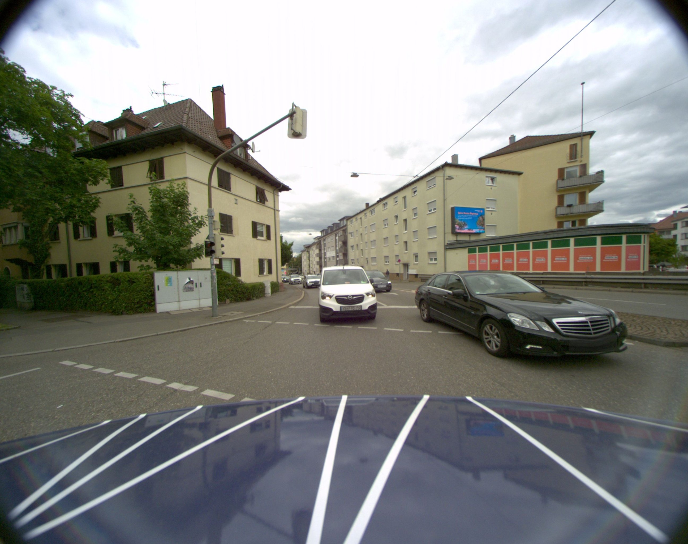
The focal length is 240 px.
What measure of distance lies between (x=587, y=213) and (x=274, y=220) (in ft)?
105

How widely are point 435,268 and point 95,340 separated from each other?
89.1 ft

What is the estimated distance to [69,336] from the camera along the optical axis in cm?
725

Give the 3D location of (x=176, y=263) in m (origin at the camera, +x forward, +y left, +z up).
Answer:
(11.10, 7.74, 0.52)

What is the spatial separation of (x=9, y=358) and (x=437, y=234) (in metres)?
29.0

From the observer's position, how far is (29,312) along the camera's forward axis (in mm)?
13148

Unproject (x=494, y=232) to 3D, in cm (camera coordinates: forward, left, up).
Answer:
(2771, -1712, 478)

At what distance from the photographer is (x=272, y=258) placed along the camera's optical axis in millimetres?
20901

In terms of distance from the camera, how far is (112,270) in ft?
50.5

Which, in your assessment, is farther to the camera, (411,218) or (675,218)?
(675,218)

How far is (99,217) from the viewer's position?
1550 centimetres

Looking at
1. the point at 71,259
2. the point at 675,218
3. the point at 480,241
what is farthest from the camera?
the point at 675,218

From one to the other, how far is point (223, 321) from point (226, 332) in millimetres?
1514

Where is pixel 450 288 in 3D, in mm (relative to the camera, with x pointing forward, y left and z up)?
(5672, -2466, -320)

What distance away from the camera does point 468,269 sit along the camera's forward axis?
23.1 meters

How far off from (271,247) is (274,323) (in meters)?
13.6

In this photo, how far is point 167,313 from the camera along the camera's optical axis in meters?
10.1

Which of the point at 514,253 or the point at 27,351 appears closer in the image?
the point at 27,351

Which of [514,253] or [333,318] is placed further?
[514,253]

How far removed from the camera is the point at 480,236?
26847mm

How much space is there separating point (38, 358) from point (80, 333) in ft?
7.25

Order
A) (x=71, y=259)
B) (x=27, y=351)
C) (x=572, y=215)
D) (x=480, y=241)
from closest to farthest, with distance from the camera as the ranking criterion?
(x=27, y=351) < (x=71, y=259) < (x=480, y=241) < (x=572, y=215)

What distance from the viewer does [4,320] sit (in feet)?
35.4
